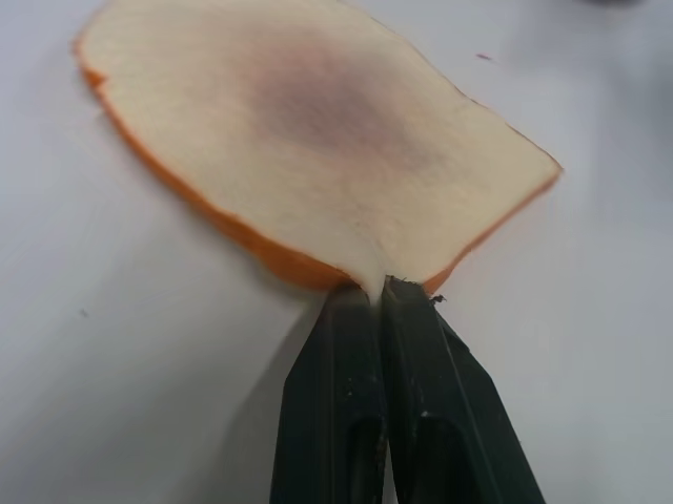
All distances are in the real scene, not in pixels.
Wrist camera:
Can you estimate how far the spot at (208, 357) is from the spot at (190, 237)? About 1.1 inches
Can you estimate how far the spot at (117, 27) is from the spot at (366, 230)? About 3.7 inches
Can you estimate how far the spot at (485, 114) is from the spot at (294, 26)? About 2.8 inches
For my depth test, please say which of the spot at (485, 114) and the spot at (133, 190) is the farther object. The spot at (485, 114)
camera to the spot at (190, 237) distance pls About 3.8 inches
